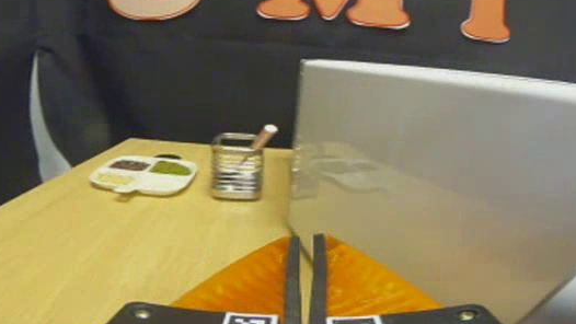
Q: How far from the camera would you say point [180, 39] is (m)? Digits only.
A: 0.82
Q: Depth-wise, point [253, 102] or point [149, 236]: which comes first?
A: point [149, 236]
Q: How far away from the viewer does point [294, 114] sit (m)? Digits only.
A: 0.90
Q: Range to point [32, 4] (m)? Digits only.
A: 0.73
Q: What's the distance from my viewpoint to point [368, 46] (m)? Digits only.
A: 0.82
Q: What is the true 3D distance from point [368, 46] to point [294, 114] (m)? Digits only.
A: 0.28
